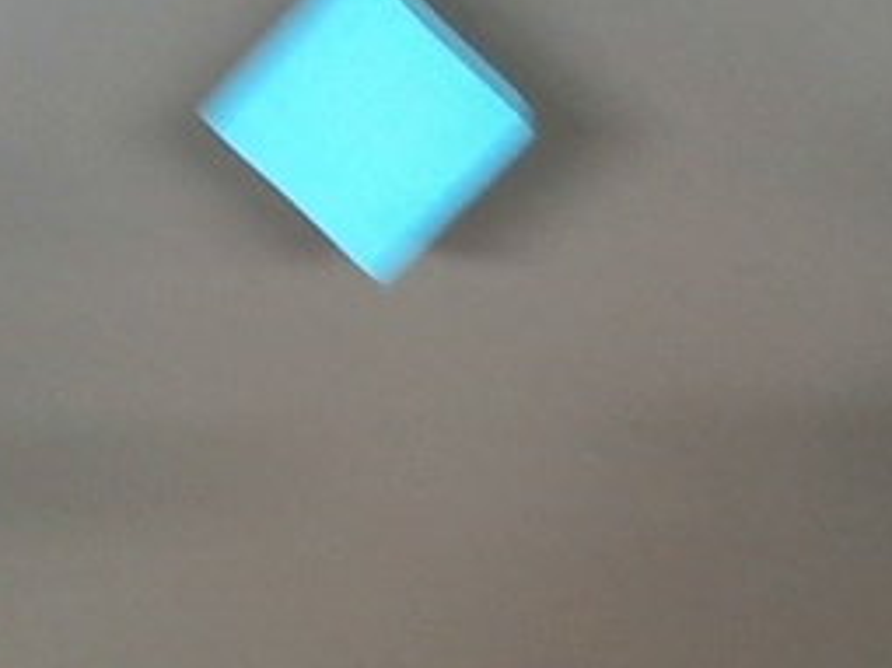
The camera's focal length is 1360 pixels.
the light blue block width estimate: 67 millimeters
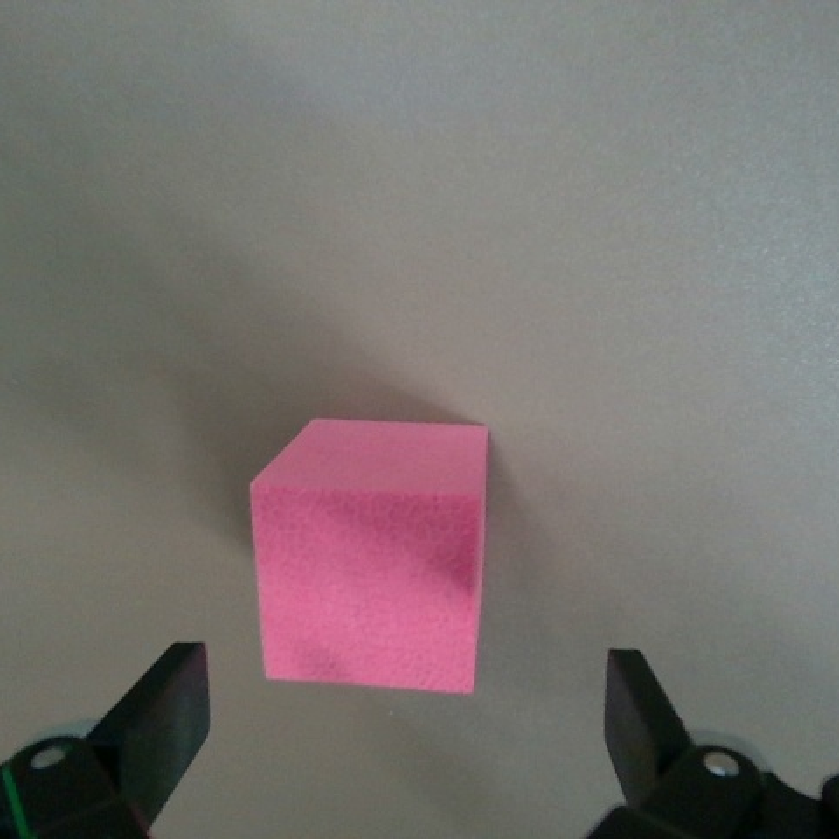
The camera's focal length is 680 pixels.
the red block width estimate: 58 millimeters
